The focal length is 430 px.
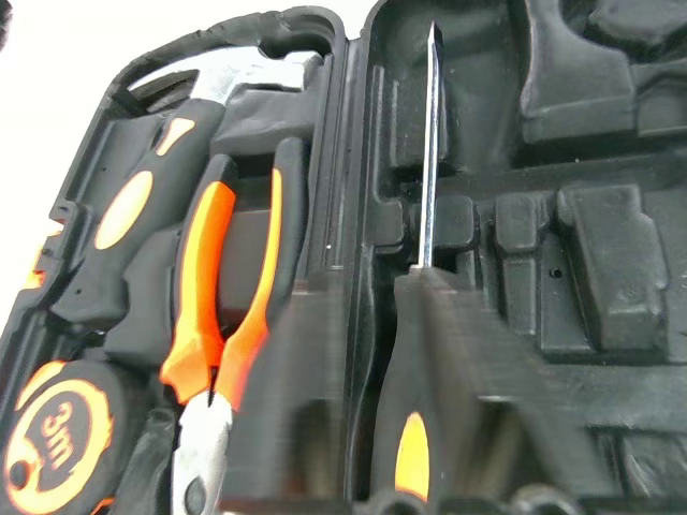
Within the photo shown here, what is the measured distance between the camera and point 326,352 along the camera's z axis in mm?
70

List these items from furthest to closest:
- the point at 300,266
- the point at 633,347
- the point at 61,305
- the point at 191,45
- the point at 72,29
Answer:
the point at 72,29, the point at 191,45, the point at 61,305, the point at 300,266, the point at 633,347

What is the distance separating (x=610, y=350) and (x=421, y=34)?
0.148m

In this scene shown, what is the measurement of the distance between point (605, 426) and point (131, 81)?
0.255 meters

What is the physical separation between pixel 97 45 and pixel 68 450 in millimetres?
248

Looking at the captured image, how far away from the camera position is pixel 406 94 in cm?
17.5

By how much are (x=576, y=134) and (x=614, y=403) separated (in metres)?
0.086

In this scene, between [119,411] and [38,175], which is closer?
[119,411]

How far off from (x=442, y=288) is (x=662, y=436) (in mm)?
73

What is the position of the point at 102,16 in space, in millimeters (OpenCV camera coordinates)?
(-162, -163, 284)

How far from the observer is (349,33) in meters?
0.203

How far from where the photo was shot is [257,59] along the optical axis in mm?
202

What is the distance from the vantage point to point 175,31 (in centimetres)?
24.9

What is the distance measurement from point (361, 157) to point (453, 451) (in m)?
0.107

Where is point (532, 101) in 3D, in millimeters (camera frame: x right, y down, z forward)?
(65, -53, 144)

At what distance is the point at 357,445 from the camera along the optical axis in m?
0.120

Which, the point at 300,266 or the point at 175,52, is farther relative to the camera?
the point at 175,52

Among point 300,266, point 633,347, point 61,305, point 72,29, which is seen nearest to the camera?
point 633,347

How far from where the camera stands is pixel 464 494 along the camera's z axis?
67mm

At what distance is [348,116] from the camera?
0.164 meters

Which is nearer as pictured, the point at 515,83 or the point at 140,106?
the point at 515,83

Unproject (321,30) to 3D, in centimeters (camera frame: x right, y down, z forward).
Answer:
(-1.0, -10.6, 19.7)

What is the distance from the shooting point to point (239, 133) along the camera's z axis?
18.3 centimetres
